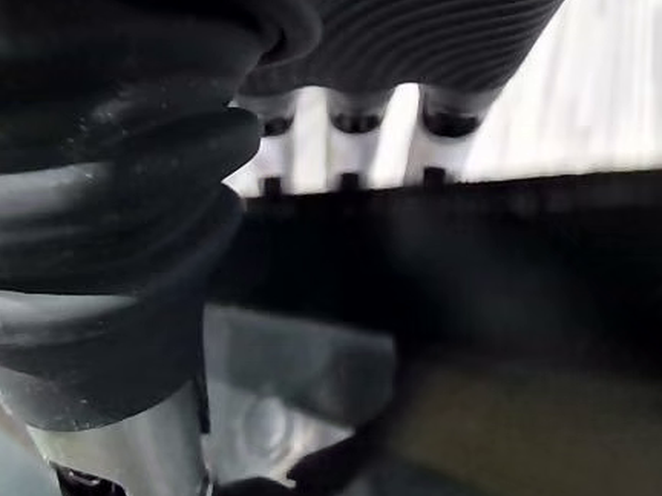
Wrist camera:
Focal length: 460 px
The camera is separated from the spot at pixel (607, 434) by 9.6 cm.
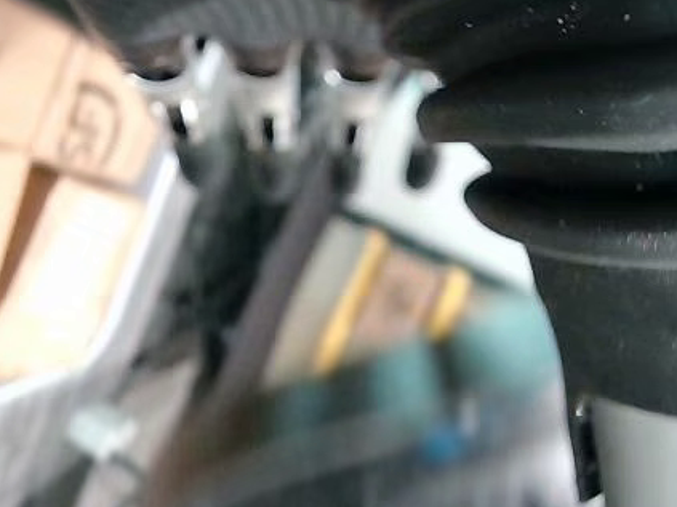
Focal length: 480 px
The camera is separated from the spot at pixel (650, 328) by 6.7 cm.
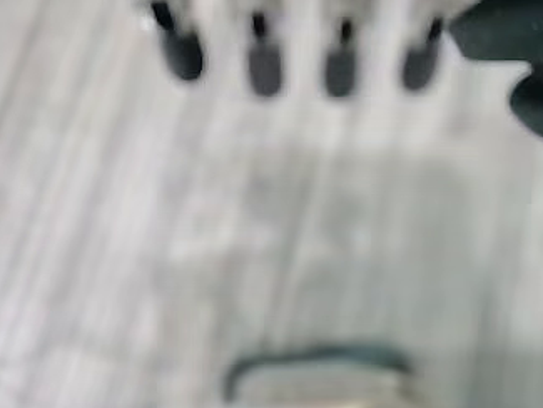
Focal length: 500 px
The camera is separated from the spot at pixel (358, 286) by 51.7 cm.
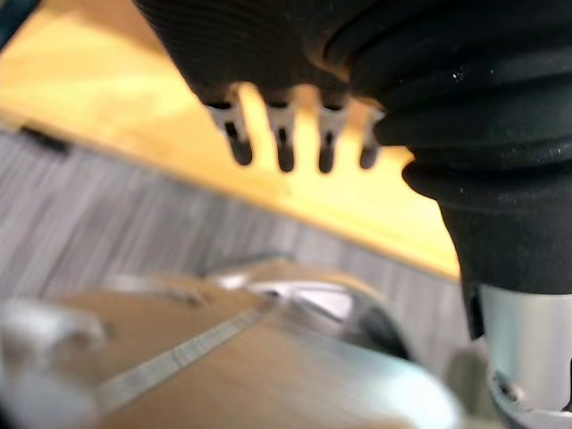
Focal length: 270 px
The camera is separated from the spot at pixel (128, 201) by 48.6 cm.
